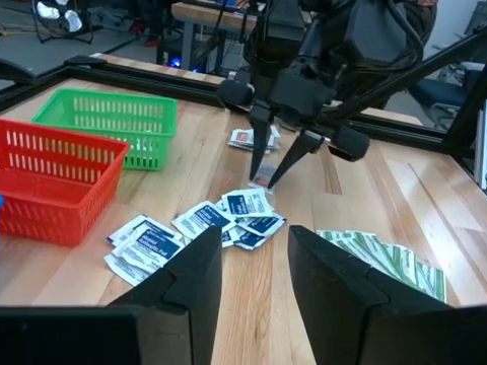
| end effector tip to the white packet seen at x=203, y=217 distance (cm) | 23 |
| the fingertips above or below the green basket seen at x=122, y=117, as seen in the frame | below |
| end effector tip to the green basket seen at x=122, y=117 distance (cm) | 40 |
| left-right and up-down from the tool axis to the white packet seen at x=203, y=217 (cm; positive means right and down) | [-4, 9] |
